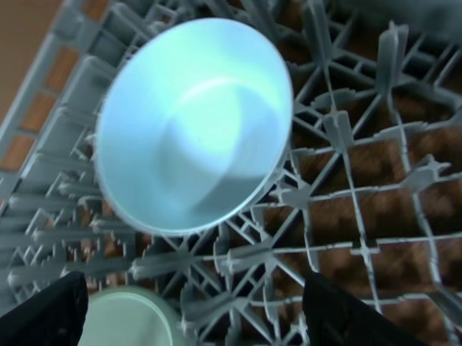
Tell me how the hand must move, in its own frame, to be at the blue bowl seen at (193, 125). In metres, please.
Left: 0.002 meters, up: 0.011 meters and forward: 0.139 meters.

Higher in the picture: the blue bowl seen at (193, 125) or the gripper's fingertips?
The blue bowl seen at (193, 125).

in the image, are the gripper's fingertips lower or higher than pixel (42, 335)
Higher.

